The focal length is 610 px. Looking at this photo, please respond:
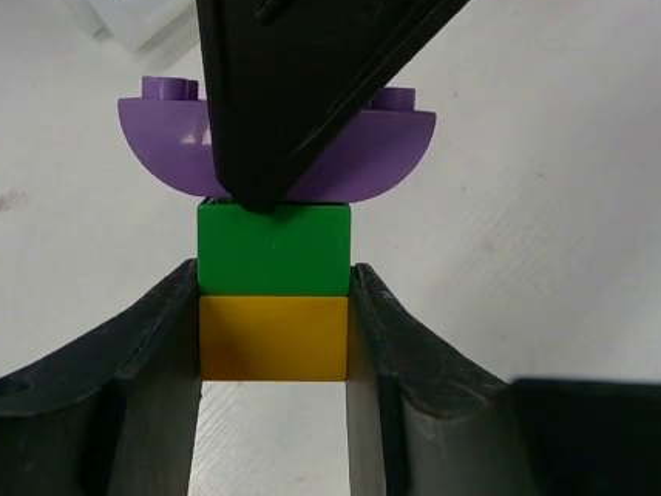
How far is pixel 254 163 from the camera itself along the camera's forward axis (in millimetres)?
111

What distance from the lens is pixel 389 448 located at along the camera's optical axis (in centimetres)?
6.5

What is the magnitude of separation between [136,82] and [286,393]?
0.212 metres

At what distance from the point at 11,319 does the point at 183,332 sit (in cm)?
24.2

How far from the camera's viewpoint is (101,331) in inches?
3.89

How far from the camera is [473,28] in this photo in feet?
1.224

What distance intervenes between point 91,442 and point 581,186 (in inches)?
12.33

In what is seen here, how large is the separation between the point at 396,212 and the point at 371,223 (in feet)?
0.048

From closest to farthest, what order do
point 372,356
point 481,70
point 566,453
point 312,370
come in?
point 566,453 → point 372,356 → point 312,370 → point 481,70

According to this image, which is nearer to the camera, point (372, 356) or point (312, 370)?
point (372, 356)

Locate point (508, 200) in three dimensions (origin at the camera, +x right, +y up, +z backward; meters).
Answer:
(0.095, 0.026, -0.327)

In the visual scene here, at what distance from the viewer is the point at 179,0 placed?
1.136 ft

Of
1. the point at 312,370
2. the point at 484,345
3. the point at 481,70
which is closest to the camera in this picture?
the point at 312,370

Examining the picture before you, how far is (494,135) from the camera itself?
343 mm

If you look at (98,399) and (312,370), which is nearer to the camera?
(98,399)

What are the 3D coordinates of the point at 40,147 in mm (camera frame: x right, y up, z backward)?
(-175, 60, -350)

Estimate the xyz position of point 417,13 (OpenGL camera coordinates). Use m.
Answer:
(0.014, 0.037, -0.095)

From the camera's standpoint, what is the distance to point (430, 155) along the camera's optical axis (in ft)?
1.114

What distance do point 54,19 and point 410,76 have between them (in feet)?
0.796

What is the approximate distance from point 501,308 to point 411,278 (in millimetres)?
46

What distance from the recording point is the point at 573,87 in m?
0.354

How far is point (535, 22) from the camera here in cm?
37.3

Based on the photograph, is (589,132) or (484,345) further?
(589,132)
